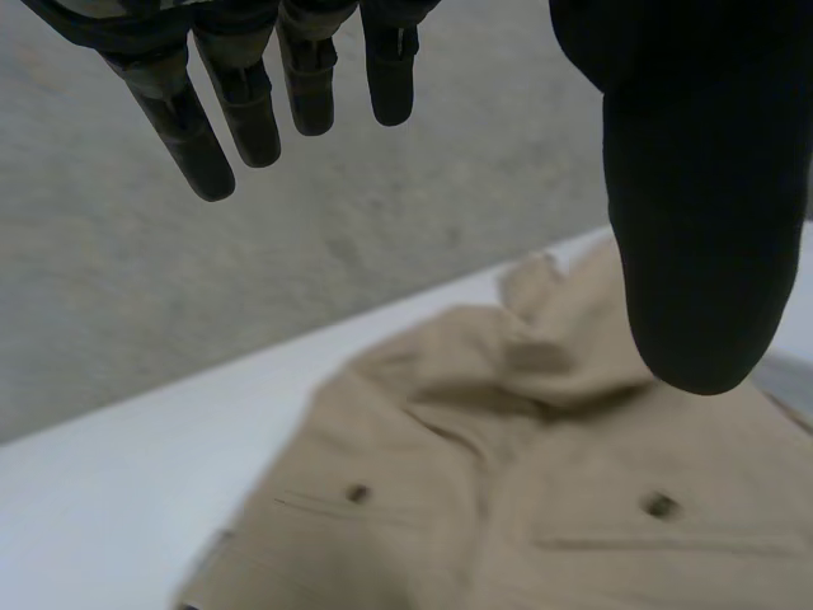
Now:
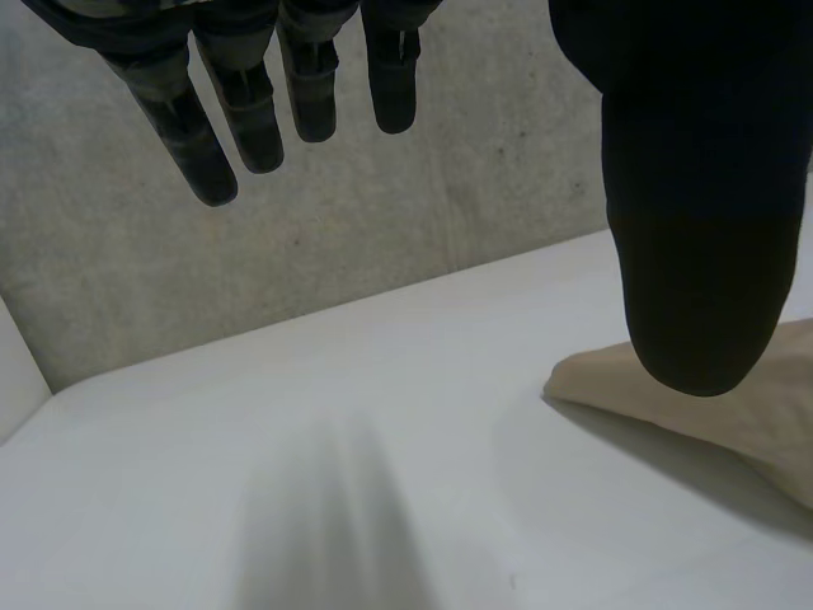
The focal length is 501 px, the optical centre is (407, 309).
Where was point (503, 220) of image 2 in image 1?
[384, 269]
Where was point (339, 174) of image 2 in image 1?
[216, 235]
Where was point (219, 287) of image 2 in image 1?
[91, 358]
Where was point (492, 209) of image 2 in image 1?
[372, 259]
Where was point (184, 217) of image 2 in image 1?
[46, 289]
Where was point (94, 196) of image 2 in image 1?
out of view
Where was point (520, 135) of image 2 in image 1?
[394, 189]
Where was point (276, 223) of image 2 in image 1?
[150, 287]
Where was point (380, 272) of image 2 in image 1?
[265, 328]
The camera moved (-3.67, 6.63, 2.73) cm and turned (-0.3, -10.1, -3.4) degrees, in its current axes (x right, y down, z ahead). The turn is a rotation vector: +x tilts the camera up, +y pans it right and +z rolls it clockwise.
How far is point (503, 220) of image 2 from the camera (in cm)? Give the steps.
Same point in image 1: (384, 269)
Lens distortion: small
Corrected for the turn = (384, 269) rotated by (0.3, 10.1, 3.4) degrees = (475, 267)
Disparity in y = 267 - 220 = 47 px
Pixels from centre = 267 - 309 = -42 px
Depth = (focal length * move down - pixels from centre * move ahead) / disparity = (501 * 6.63 - (-42) * 2.73) / 47 = (3321.63 - (-114.66)) / 47 = 3436.29 / 47 = 73.1 cm
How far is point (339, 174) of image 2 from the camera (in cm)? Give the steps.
Same point in image 1: (216, 235)
Lens distortion: small
Corrected for the turn = (216, 235) rotated by (0.3, 10.1, 3.4) degrees = (316, 228)
Disparity in y = 228 - 174 = 54 px
Pixels from centre = 228 - 309 = -81 px
Depth = (focal length * move down - pixels from centre * move ahead) / disparity = (501 * 6.63 - (-81) * 2.73) / 54 = (3321.63 - (-221.13)) / 54 = 3542.76 / 54 = 65.6 cm
